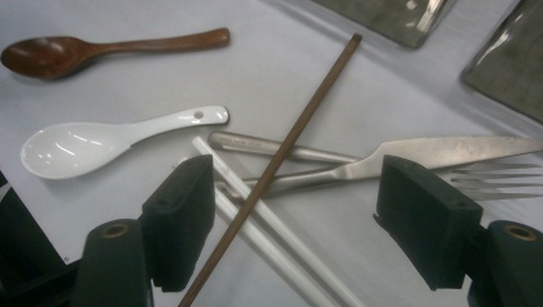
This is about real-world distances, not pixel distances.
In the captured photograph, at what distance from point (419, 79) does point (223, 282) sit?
18.9 cm

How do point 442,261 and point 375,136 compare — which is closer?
point 442,261

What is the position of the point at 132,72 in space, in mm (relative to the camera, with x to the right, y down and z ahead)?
(-113, -66, 225)

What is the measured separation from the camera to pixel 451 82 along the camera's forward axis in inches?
7.69

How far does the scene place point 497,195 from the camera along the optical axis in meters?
0.162

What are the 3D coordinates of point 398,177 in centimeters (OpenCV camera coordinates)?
(4.0, 0.7, 8.7)

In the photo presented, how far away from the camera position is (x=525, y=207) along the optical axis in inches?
6.29

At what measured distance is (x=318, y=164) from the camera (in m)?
0.180

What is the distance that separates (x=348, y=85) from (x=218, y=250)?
0.143 m

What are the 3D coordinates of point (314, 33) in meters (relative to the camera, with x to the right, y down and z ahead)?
(0.035, -0.096, 0.222)

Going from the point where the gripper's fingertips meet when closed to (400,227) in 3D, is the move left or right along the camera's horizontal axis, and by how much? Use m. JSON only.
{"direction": "right", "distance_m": 0.032}

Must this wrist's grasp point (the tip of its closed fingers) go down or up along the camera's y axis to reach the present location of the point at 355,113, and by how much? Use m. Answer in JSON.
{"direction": "up", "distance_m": 0.035}

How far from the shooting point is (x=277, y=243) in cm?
16.7

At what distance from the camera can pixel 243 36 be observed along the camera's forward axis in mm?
228

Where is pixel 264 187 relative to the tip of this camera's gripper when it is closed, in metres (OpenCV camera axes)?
(-0.013, 0.014, 0.059)

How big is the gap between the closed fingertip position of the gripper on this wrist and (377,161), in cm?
8.0

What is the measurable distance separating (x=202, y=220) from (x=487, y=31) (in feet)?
0.812

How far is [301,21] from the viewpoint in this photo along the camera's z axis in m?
0.228

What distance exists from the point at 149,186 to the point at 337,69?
0.513 feet

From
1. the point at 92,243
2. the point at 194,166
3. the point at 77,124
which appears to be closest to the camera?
the point at 92,243

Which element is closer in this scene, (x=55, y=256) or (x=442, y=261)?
(x=442, y=261)

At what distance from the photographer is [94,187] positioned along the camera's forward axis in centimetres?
19.0

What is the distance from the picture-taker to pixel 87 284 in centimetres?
4.9

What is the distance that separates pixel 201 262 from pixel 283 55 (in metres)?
0.159

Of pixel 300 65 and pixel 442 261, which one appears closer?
pixel 442 261

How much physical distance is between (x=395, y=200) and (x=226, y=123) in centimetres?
13.6

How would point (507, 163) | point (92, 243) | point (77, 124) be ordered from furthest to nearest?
1. point (77, 124)
2. point (507, 163)
3. point (92, 243)
